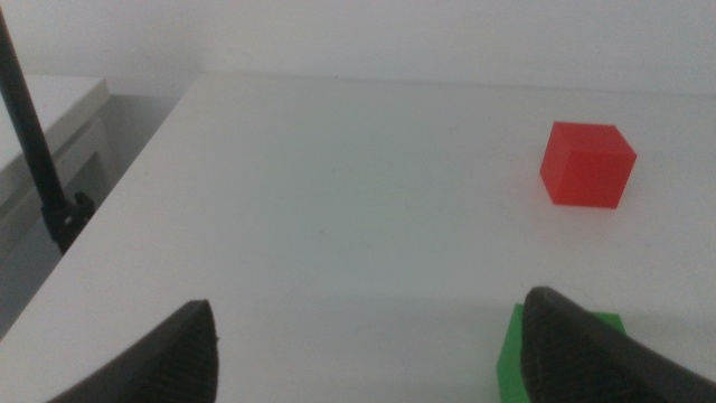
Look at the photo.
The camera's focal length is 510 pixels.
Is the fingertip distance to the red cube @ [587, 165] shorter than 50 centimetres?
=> Yes
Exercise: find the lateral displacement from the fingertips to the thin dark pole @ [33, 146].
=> 27.6 centimetres left
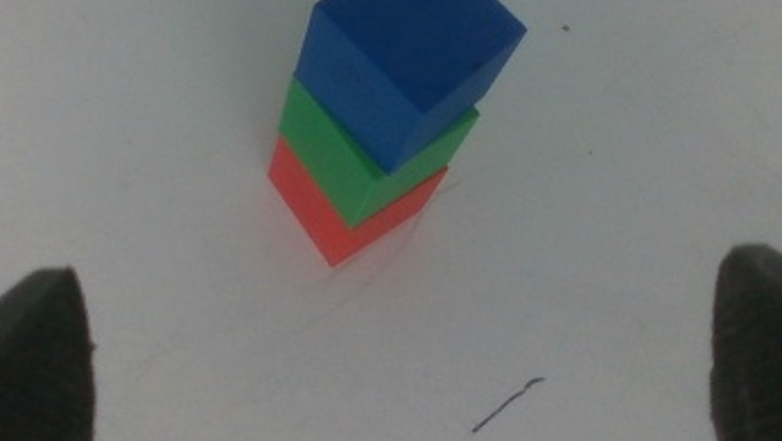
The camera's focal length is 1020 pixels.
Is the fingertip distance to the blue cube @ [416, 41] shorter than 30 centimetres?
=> Yes
